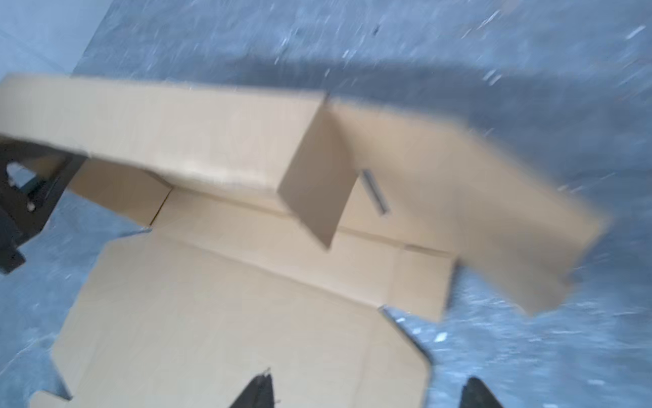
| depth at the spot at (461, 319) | 0.237 m |
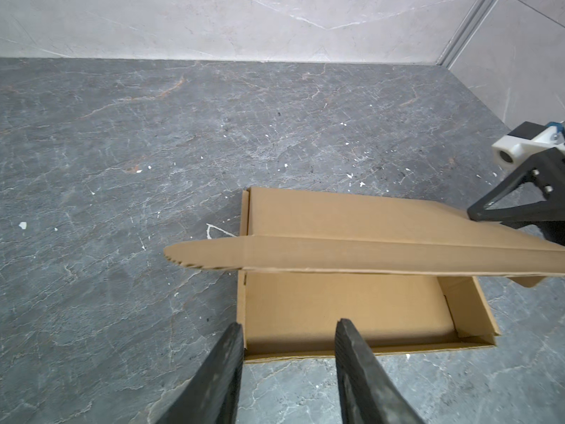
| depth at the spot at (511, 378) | 0.283 m |
